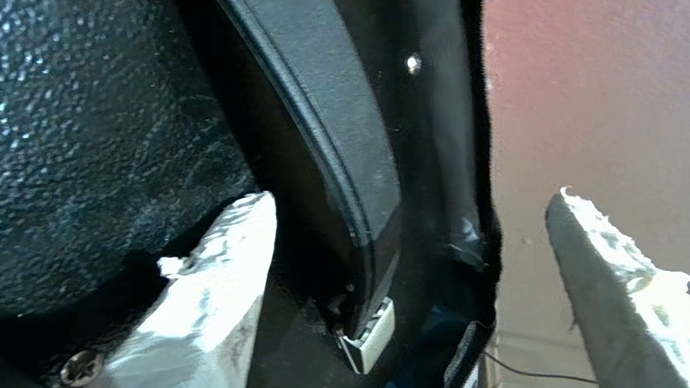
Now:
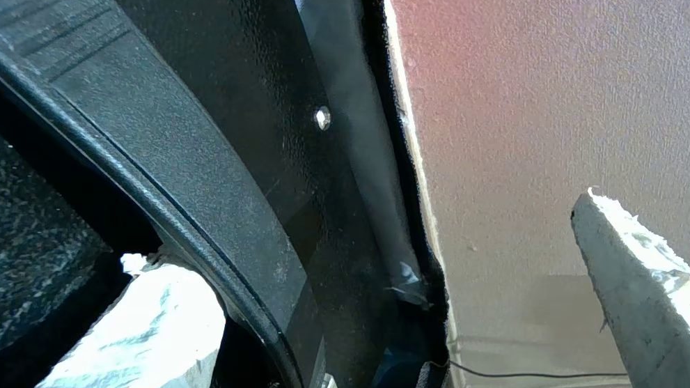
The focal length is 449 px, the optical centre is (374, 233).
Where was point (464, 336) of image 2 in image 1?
[505, 331]
